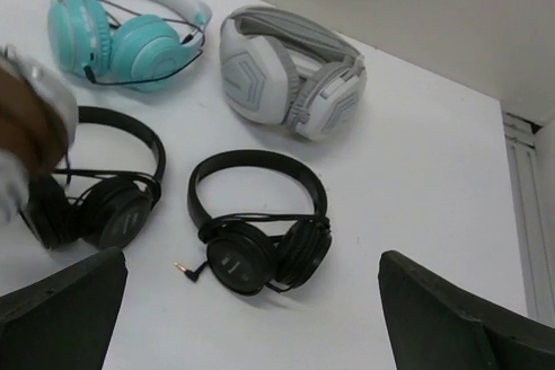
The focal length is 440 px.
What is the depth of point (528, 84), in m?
0.705
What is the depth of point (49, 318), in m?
0.098
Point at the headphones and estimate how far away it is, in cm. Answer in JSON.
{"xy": [146, 53], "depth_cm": 46.8}
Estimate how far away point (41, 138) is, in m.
0.276
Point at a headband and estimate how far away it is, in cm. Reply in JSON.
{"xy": [238, 158], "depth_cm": 50.1}
